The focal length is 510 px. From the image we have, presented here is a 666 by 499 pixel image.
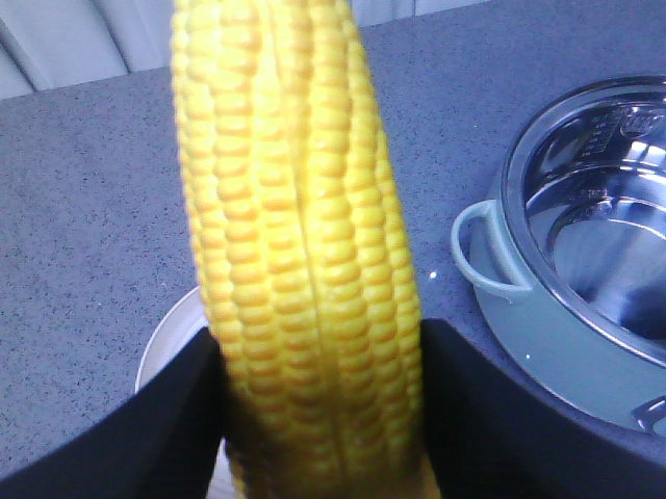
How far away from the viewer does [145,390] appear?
83 mm

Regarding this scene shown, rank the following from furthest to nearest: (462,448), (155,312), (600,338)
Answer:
(155,312)
(600,338)
(462,448)

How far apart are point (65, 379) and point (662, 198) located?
0.52 meters

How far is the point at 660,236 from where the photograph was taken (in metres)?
0.42

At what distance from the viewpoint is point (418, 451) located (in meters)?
0.07

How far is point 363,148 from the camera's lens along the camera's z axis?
3.66 inches

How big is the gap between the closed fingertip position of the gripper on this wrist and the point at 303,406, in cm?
3.0

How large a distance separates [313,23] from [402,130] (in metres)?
0.47

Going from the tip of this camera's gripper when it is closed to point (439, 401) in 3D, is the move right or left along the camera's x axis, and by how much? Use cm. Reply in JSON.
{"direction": "right", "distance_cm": 1.9}

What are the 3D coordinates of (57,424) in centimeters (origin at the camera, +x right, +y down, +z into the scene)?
(-20.4, 15.4, 40.2)

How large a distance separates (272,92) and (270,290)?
0.03 meters

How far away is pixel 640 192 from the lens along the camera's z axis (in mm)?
436

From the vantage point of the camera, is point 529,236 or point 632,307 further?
point 632,307

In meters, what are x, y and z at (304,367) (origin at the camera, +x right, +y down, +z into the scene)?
(-0.003, 0.025, 0.090)

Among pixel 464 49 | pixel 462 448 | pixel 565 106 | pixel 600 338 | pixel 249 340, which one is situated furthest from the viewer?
pixel 464 49

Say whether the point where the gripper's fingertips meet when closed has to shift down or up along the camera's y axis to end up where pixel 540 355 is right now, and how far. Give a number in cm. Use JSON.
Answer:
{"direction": "down", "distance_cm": 6.0}

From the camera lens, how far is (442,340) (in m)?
0.10

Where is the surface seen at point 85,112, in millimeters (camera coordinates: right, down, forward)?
(-268, -131, 590)

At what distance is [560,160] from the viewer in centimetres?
40.2

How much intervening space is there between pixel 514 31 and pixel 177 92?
1.999 ft

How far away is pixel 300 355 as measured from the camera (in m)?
0.09

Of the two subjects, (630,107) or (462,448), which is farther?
(630,107)

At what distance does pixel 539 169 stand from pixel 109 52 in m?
0.48

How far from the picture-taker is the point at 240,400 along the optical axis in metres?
0.08

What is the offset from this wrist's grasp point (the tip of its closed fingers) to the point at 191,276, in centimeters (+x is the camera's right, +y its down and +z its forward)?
(-11.7, 1.4, 34.5)

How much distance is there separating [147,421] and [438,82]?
559 mm

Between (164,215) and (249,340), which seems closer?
(249,340)
